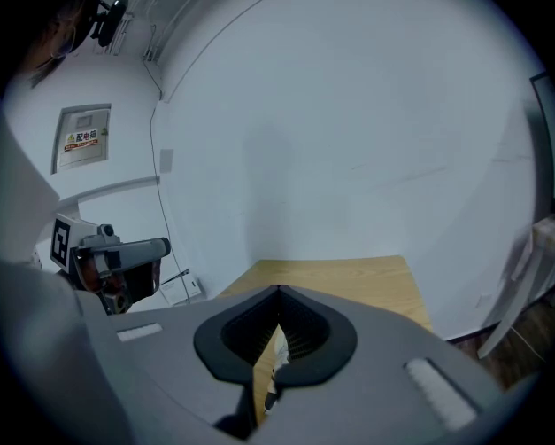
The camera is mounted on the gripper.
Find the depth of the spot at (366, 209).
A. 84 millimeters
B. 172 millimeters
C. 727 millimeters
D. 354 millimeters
D. 354 millimeters
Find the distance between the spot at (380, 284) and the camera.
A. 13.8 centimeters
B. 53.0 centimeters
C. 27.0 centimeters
C. 27.0 centimeters
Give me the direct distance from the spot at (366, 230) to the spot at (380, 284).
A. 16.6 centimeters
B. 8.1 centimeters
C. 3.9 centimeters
A. 16.6 centimeters
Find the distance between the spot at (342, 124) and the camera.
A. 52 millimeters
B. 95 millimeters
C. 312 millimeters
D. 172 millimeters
C. 312 millimeters
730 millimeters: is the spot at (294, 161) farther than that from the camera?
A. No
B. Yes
A. No
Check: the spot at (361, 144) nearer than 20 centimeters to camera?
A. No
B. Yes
A. No
